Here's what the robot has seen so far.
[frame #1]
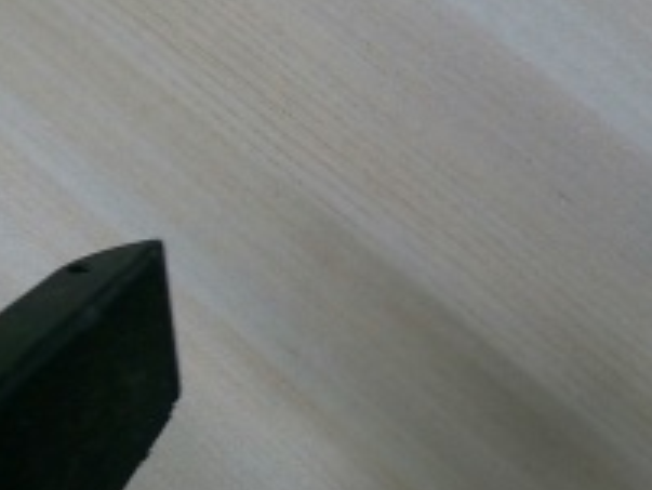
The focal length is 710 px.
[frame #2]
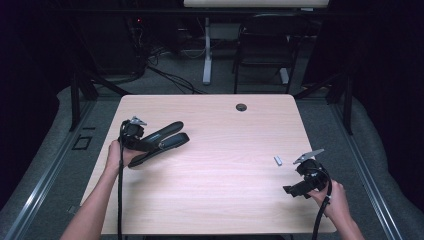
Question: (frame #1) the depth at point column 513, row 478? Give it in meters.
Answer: 0.134 m

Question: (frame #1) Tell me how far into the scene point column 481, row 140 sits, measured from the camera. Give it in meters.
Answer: 0.143 m

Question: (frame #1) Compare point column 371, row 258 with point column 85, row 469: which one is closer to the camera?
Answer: point column 85, row 469

